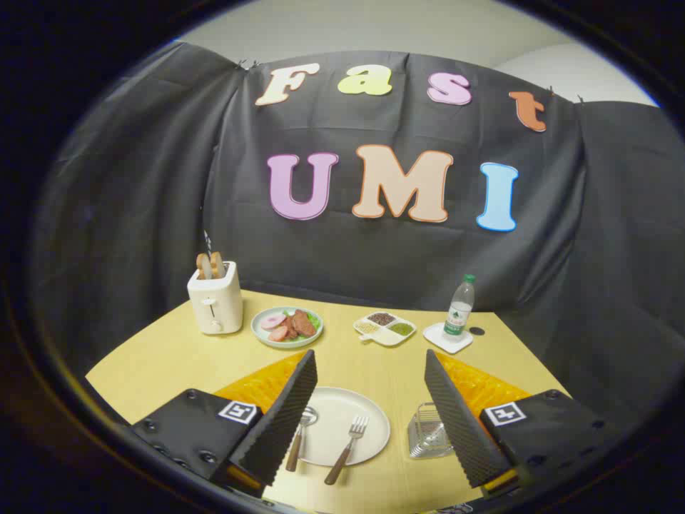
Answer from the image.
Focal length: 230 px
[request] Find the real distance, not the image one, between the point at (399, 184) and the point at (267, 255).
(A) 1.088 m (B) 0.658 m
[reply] (B) 0.658 m
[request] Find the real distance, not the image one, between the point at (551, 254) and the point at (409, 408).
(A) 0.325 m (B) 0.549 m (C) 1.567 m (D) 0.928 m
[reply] (D) 0.928 m
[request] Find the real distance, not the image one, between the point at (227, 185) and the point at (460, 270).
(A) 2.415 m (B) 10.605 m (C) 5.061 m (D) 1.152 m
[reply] (D) 1.152 m
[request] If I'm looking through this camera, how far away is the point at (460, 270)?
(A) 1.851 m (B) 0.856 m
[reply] (B) 0.856 m
